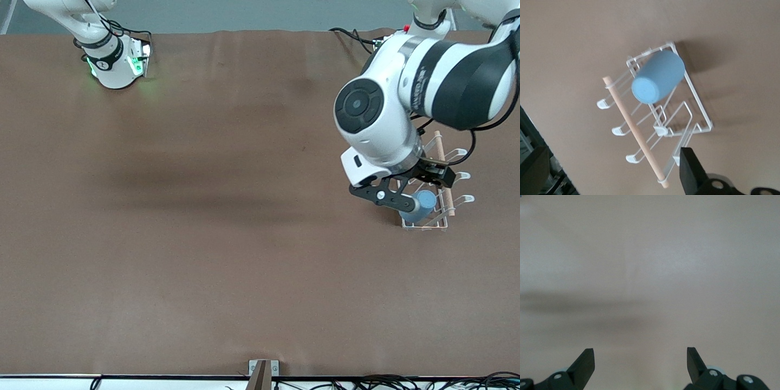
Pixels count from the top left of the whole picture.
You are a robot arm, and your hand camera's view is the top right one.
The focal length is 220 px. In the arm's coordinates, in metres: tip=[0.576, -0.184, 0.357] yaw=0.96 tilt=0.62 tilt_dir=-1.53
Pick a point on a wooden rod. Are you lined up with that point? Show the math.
Wooden rod: at (635, 133)
Where the gripper would land if lowered straight down: (711, 37)
Offset right in the image ≈ -0.083 m
Offset up in the image ≈ -0.148 m
Image right, in the arm's axes = (cos(yaw), sin(yaw)) = (cos(0.96), sin(0.96)) = (0.574, 0.819)
Image up, in the arm's axes = (-sin(yaw), cos(yaw)) = (-0.819, 0.574)
Move = offset right · image right + offset up · image up = -0.083 · (0.574, 0.819) + (-0.148) · (-0.819, 0.574) = (0.074, -0.153) m
Target = tip + move = (0.576, -0.184) + (0.074, -0.153) = (0.650, -0.337) m
Distance to move = √(0.074² + (-0.153)²) = 0.170 m
Lined up (within 0.02 m)? 0.170 ≥ 0.02, so no
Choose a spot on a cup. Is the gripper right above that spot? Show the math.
Cup: at (658, 77)
Where the gripper would land if lowered straight down: (711, 37)
Offset right in the image ≈ -0.052 m
Offset up in the image ≈ -0.038 m
Image right, in the arm's axes = (cos(yaw), sin(yaw)) = (cos(0.96), sin(0.96)) = (0.574, 0.819)
Image up, in the arm's axes = (-sin(yaw), cos(yaw)) = (-0.819, 0.574)
Move = offset right · image right + offset up · image up = -0.052 · (0.574, 0.819) + (-0.038) · (-0.819, 0.574) = (0.001, -0.064) m
Target = tip + move = (0.576, -0.184) + (0.001, -0.064) = (0.577, -0.248) m
Distance to move = √(0.001² + (-0.064)²) = 0.064 m
Lined up (within 0.02 m)? 0.064 ≥ 0.02, so no
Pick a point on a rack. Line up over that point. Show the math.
Rack: at (695, 108)
Where the gripper would land if lowered straight down: (711, 37)
Offset right in the image ≈ -0.013 m
Offset up in the image ≈ -0.178 m
Image right, in the arm's axes = (cos(yaw), sin(yaw)) = (cos(0.96), sin(0.96)) = (0.574, 0.819)
Image up, in the arm's axes = (-sin(yaw), cos(yaw)) = (-0.819, 0.574)
Move = offset right · image right + offset up · image up = -0.013 · (0.574, 0.819) + (-0.178) · (-0.819, 0.574) = (0.138, -0.113) m
Target = tip + move = (0.576, -0.184) + (0.138, -0.113) = (0.714, -0.297) m
Distance to move = √(0.138² + (-0.113)²) = 0.178 m
Already lined up (within 0.02 m)? 0.178 ≥ 0.02, so no
